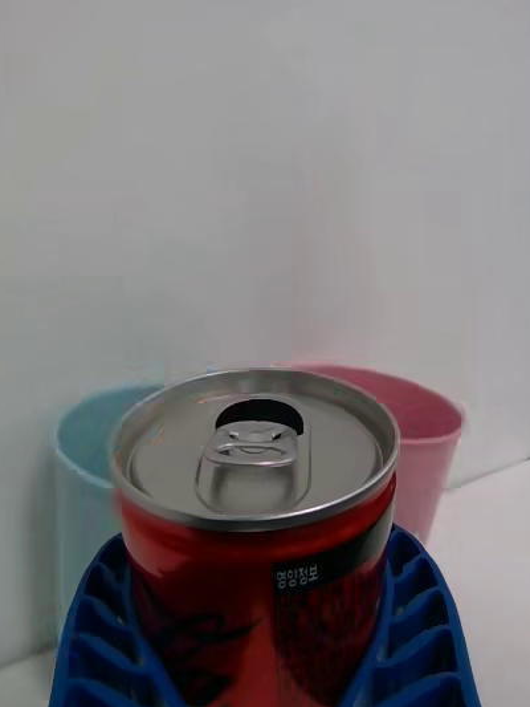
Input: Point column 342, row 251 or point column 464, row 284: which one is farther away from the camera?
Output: Probably point column 464, row 284.
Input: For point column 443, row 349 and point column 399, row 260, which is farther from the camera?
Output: Looks like point column 443, row 349.
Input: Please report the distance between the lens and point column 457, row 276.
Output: The depth is 23.3 inches.
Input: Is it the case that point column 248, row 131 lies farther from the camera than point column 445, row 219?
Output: No
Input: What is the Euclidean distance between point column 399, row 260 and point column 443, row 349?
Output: That's roughly 5.8 inches.
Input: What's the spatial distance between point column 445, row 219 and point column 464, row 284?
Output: 3.6 inches
